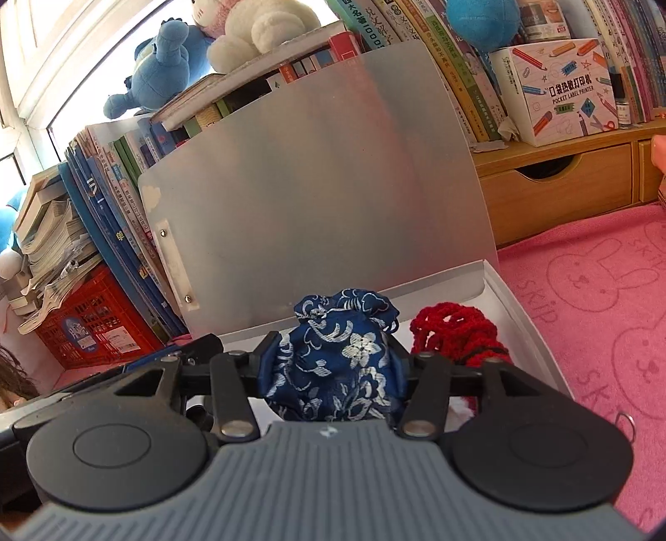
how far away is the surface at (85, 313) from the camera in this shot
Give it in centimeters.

35.6 cm

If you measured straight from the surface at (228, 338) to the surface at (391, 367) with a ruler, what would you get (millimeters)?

212 mm

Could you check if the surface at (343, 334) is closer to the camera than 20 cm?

yes

